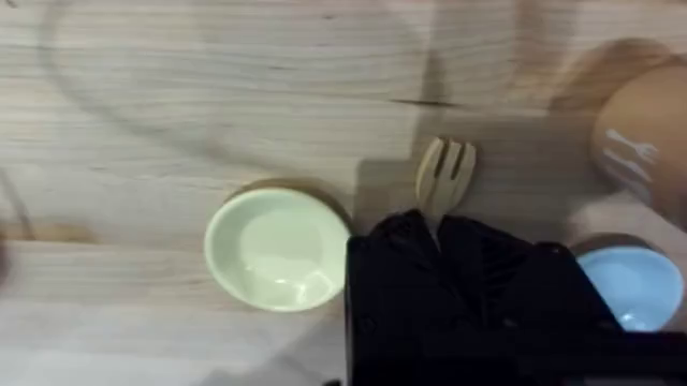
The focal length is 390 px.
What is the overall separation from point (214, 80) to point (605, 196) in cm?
20.3

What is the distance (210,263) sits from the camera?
0.692ft

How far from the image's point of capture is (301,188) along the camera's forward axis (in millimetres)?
202

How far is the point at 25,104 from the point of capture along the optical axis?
184mm

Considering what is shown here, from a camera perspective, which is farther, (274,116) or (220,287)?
(220,287)

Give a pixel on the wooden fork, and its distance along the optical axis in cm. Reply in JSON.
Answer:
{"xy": [443, 179], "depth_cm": 19.9}

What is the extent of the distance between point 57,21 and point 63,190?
0.084 metres

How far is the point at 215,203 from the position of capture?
0.678 ft

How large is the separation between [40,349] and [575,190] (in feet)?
1.127

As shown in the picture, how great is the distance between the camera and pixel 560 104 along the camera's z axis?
0.180m

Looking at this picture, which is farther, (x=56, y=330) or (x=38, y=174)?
(x=56, y=330)

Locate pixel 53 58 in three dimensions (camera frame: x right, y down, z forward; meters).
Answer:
(-0.128, -0.062, 0.174)

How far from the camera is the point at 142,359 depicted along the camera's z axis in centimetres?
26.4

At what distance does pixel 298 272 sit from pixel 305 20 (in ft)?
0.428

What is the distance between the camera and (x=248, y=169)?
19.8 centimetres

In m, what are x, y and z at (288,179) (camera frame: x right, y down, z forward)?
(-0.027, -0.009, 0.199)

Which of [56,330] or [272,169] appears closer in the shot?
[272,169]

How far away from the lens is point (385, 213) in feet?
0.683
